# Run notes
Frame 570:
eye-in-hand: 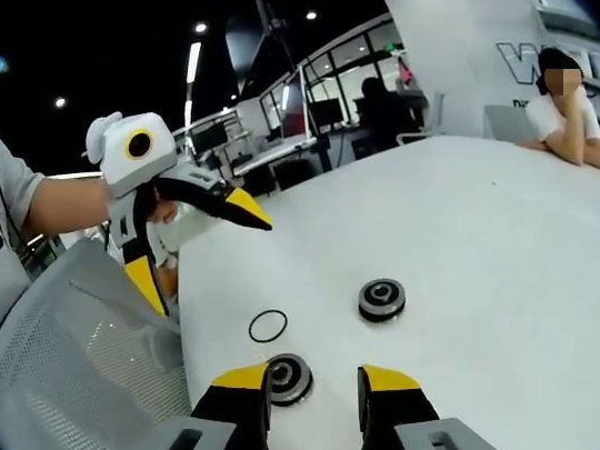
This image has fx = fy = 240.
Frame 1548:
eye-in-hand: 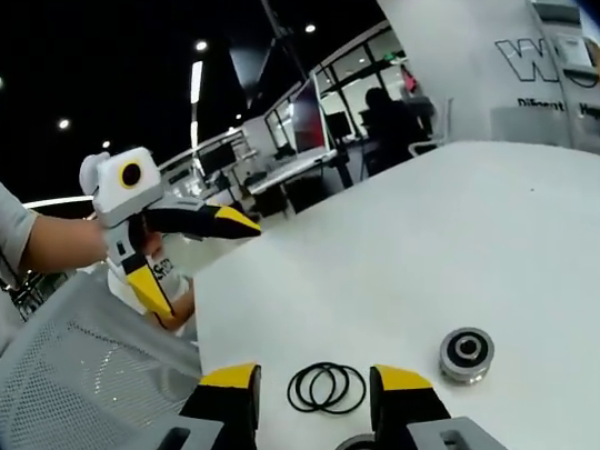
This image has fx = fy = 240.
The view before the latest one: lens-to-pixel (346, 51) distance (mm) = 3247
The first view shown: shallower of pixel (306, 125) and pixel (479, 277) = pixel (479, 277)
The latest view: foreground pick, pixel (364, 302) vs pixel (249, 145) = pixel (364, 302)
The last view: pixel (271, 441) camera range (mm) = 119
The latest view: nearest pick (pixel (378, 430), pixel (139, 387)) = pixel (378, 430)
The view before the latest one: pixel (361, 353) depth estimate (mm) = 162
